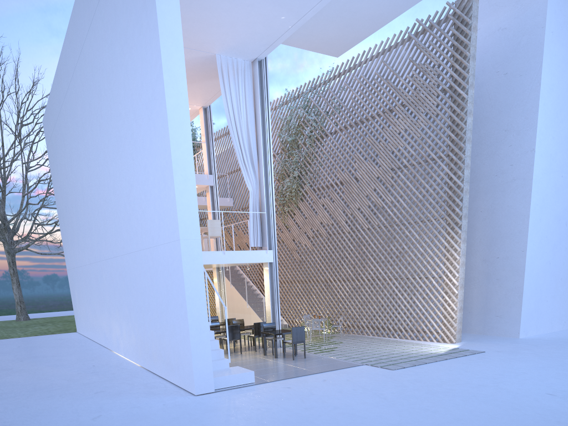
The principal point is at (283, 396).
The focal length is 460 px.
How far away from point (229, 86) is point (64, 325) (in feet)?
28.5

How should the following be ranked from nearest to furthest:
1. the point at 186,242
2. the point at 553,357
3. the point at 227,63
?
the point at 186,242 < the point at 553,357 < the point at 227,63

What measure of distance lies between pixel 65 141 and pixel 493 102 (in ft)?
22.1

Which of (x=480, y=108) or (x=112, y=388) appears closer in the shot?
(x=112, y=388)

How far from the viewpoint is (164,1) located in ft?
11.5

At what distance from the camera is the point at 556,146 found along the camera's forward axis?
20.3ft

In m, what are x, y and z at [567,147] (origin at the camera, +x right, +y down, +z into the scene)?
(3.93, -3.45, 6.33)

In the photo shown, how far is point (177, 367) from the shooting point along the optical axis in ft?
15.1

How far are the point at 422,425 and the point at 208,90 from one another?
6.28m

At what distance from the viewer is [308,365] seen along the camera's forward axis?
5.39 meters

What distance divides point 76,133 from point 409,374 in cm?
604

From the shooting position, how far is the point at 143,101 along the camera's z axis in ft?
13.4

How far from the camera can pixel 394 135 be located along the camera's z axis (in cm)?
650

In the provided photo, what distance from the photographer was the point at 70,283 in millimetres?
10054

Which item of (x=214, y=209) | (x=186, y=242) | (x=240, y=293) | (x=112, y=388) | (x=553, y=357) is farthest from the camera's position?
(x=240, y=293)

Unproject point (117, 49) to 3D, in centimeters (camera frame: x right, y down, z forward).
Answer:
(-161, -337, 443)

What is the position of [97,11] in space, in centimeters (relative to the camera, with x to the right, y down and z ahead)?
(-196, -404, 479)

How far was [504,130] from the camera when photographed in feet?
20.6

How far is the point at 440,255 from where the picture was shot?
629cm

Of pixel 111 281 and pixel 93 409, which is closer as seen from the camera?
pixel 93 409

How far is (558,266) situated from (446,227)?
6.68 feet

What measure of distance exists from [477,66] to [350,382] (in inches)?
211

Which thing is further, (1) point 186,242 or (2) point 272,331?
(2) point 272,331
